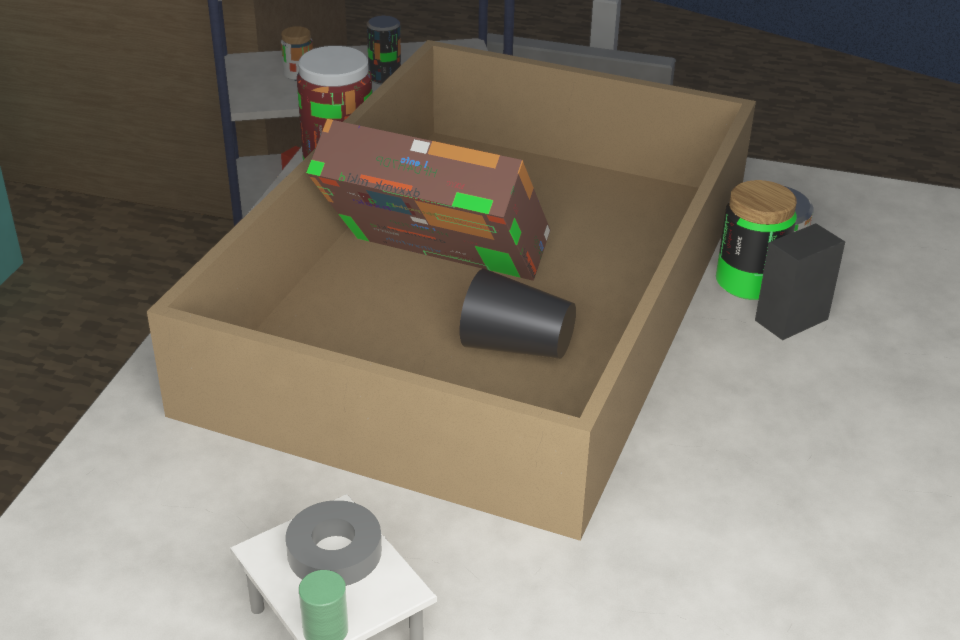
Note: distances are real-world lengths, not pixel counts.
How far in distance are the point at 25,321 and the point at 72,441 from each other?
5.701 ft

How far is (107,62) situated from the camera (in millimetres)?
2939

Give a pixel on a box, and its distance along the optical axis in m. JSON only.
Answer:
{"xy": [432, 198], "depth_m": 1.222}

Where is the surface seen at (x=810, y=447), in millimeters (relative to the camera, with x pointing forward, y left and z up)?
(1159, -297, -115)

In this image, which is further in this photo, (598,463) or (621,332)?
(621,332)

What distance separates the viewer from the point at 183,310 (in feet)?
3.741

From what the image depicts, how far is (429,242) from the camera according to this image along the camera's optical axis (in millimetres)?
1346

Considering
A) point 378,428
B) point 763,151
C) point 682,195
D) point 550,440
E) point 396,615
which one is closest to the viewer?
point 396,615

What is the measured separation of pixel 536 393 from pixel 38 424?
1.593 m

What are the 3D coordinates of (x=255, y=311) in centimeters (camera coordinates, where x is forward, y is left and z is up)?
(127.1, 22.2, 0.8)

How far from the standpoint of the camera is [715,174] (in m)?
1.308

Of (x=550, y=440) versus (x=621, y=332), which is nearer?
(x=550, y=440)

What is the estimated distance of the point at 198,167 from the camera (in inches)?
119.76

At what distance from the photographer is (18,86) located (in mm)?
3051

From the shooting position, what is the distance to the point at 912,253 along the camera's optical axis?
141.4 cm

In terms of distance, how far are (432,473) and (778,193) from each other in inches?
18.89

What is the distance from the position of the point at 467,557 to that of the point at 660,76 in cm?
193.2

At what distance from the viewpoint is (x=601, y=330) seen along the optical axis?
1.289 meters
